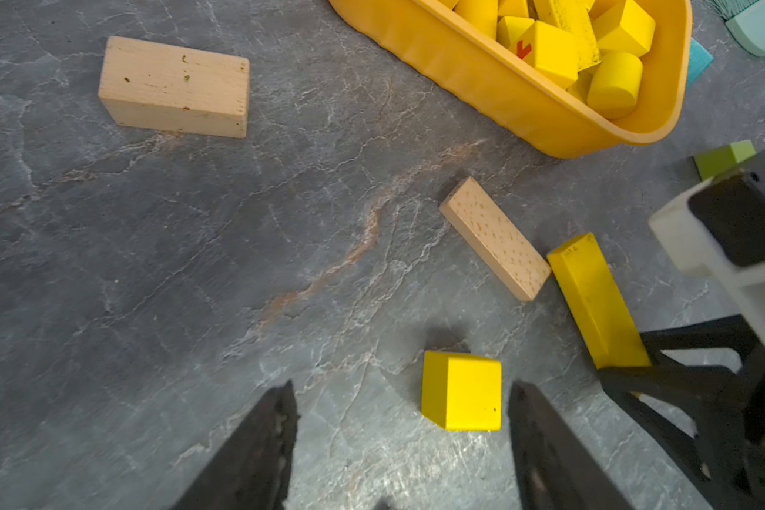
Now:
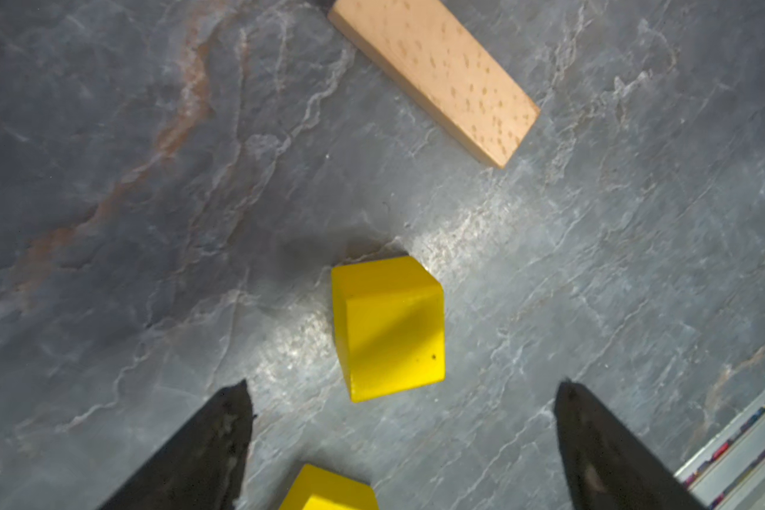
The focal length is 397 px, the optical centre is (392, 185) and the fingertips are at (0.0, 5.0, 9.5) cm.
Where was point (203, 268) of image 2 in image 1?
[354, 334]
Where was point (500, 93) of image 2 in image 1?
[529, 256]
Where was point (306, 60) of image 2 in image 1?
[426, 225]
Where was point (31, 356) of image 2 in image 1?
[252, 369]
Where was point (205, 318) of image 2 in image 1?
[349, 368]
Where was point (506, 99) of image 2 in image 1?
[532, 260]
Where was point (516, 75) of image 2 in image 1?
[537, 248]
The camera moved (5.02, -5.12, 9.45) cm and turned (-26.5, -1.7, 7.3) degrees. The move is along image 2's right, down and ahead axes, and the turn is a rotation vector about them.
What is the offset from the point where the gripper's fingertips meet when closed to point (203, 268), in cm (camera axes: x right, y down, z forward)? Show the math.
Match in image 1: (354, 334)
Lens distortion: small
Corrected for the turn = (354, 334) rotated by (26.5, 1.7, -7.3) degrees = (375, 147)
Parallax in x = 375 - 203 = 172 px
Pixels from centre = 375 - 392 = -17 px
Depth = (focal length * move right - pixels from centre * move ahead) / parallax = (397 * 5.02 - (-17) * 9.45) / 172 = (1992.94 - (-160.65)) / 172 = 2153.59 / 172 = 12.5 cm
Right of the camera = (x - centre x) * depth / focal length = (203 - 392) * 12.5 / 397 = -6.0 cm
Down from the camera = (y - centre y) * depth / focal length = (268 - 185) * 12.5 / 397 = 2.6 cm
Offset = (right, down, depth) - fingertips = (-6.0, 2.6, 12.5) - (0.0, 5.0, 9.5) = (-6.0, -2.4, 3.0) cm
Between the fingers? no
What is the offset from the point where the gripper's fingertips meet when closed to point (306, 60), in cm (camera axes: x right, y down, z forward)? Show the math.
Match in image 1: (426, 225)
Lens distortion: small
Corrected for the turn = (426, 225) rotated by (26.5, 1.7, -7.3) degrees = (433, 29)
Parallax in x = 433 - 306 = 127 px
Pixels from centre = 433 - 392 = 41 px
Depth = (focal length * move right - pixels from centre * move ahead) / parallax = (397 * 5.02 - 41 * 9.45) / 127 = (1992.94 - 387.45) / 127 = 1605.49 / 127 = 12.6 cm
Right of the camera ≈ -2.7 cm
Down from the camera ≈ -3.7 cm
Offset = (right, down, depth) - fingertips = (-2.7, -3.7, 12.6) - (0.0, 5.0, 9.5) = (-2.7, -8.7, 3.1) cm
Between the fingers? no
